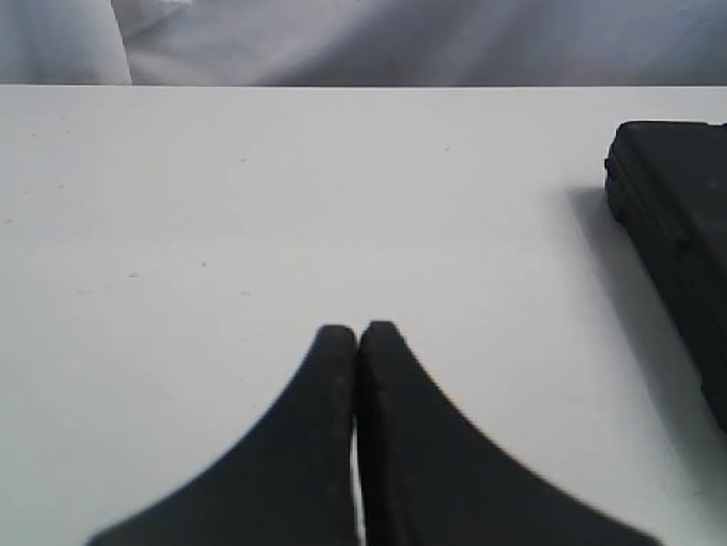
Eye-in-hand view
How far from the camera would you say the case at (724, 262) is? -> 35.0 centimeters
Estimate the true distance between the surface at (205, 504) and the surface at (352, 246). -> 38.8 centimeters
How distant is the case at (724, 262) from the surface at (511, 287)? -> 11.4 centimeters
I want the one farther from the camera, the surface at (433, 360) or the surface at (276, 516). -> the surface at (433, 360)
which is nearer, the surface at (511, 287) or the surface at (555, 442) -> the surface at (555, 442)
How much distance separates the camera from the surface at (352, 246)? -> 45.1 centimeters
Next, the distance between the surface at (433, 360) and the surface at (276, 516). -> 31.4 centimeters
i need the depth for the surface at (542, 405) -> 34.9 centimeters
